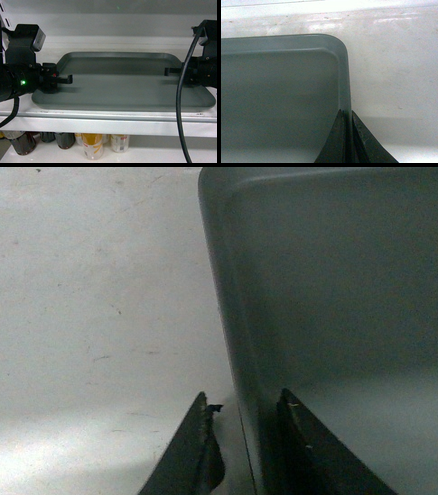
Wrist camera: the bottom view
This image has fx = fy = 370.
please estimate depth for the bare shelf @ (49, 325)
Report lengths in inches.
Approximately 5.2 in.
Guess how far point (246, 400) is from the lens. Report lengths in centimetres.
Close to 10.4 cm.
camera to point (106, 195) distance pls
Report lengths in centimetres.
17.8 cm.
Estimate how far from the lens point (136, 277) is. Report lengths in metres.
About 0.145 m.
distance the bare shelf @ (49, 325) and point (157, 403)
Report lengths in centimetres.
Roughly 5.3 cm in a straight line.
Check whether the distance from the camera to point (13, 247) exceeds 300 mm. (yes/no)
no
